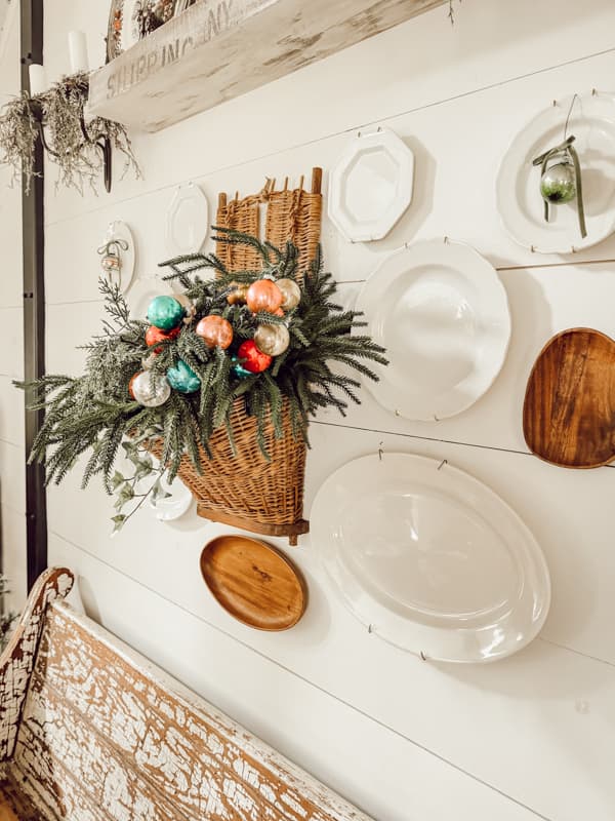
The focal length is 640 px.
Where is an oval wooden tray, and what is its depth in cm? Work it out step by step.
Pixel: (254, 582)
Edge pixels: (205, 545), (300, 617)
Span in pixels = √((300 − 205)² + (617 − 545)²) = 119 px
Real span ≈ 19.7 cm
Depth = focal length × real span ÷ span in pixels = 640 × 19.7 ÷ 119 = 105.9 cm
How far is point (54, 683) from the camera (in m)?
1.37
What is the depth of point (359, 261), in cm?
91.4
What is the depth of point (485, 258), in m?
0.79
